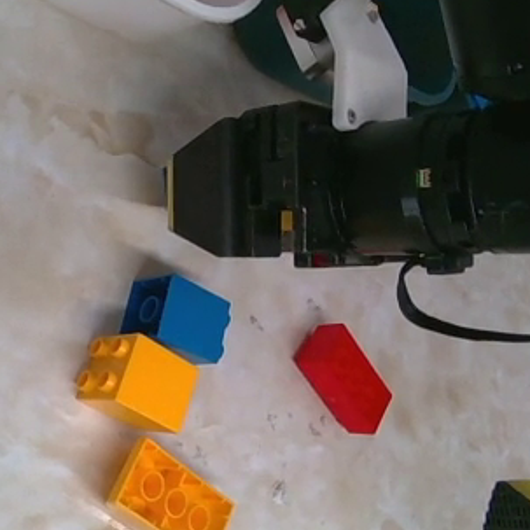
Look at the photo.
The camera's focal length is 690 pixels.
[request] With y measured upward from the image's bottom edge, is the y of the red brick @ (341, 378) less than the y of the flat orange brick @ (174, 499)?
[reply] no
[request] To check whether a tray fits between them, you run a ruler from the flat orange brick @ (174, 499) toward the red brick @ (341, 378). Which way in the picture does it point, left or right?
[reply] right
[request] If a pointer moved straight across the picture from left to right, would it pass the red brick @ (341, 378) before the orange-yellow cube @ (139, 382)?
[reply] no
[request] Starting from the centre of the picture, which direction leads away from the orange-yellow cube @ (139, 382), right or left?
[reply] right
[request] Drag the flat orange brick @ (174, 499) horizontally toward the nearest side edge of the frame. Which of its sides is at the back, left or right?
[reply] right
